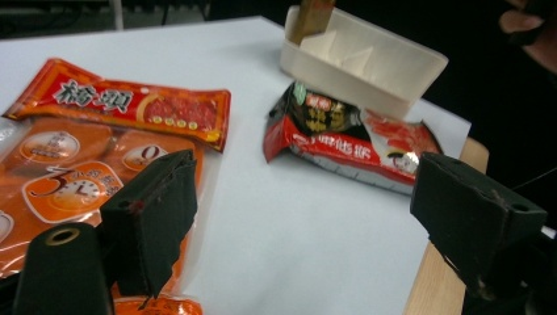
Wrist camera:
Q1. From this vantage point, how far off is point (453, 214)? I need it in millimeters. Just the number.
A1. 77

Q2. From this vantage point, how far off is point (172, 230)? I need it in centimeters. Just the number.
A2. 7.7

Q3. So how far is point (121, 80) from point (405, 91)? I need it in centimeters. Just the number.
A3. 42.0

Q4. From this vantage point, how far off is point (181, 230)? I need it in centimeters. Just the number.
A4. 8.3

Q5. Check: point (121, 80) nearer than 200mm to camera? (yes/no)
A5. no

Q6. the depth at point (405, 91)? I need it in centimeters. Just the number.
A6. 47.7

